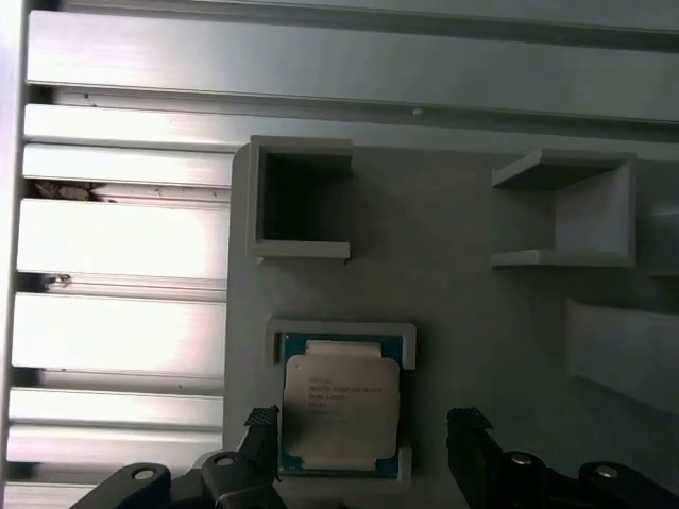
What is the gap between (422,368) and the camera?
0.565ft

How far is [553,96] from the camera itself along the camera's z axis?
7.17 inches

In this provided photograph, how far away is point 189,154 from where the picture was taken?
178 millimetres

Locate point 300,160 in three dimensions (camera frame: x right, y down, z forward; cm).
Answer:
(-1.4, -3.2, 14.6)

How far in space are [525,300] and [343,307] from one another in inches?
2.98

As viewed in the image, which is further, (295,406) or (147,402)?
(147,402)

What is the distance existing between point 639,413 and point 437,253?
0.361 feet

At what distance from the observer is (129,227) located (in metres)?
0.177

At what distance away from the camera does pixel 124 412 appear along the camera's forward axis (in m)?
0.176

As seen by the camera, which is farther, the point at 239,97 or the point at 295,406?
the point at 239,97

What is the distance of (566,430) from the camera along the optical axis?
17.4cm

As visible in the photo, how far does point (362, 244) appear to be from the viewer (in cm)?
17.2

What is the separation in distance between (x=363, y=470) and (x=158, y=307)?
4.18 inches

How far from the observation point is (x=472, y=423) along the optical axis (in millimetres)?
127

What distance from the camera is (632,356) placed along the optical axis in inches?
5.46

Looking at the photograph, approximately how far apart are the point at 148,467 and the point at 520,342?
143mm

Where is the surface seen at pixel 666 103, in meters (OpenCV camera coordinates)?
(0.144, -0.066, 0.183)

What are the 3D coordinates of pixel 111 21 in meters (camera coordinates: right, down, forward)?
(-0.097, -0.099, 0.178)

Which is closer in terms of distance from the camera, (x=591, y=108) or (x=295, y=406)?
(x=295, y=406)

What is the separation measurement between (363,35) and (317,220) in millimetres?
83

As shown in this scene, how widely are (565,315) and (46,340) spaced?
21.9cm
